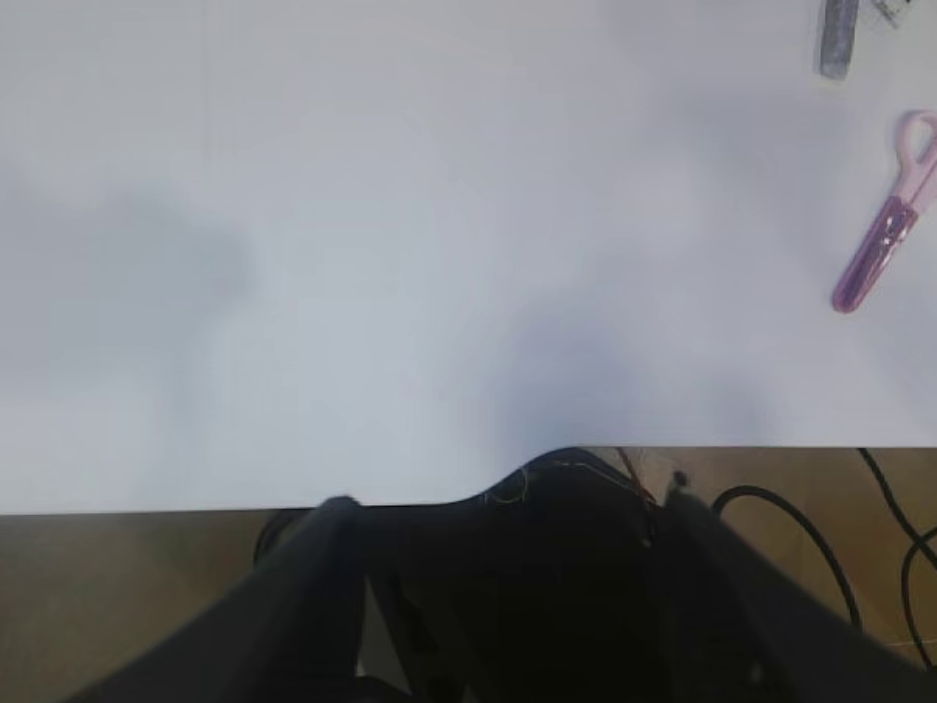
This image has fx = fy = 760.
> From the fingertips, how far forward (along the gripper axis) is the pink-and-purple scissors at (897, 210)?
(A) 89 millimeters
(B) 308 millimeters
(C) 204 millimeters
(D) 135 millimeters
(B) 308 millimeters
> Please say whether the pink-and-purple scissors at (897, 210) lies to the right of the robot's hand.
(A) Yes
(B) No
(A) Yes
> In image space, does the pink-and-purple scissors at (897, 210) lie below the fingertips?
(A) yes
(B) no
(B) no
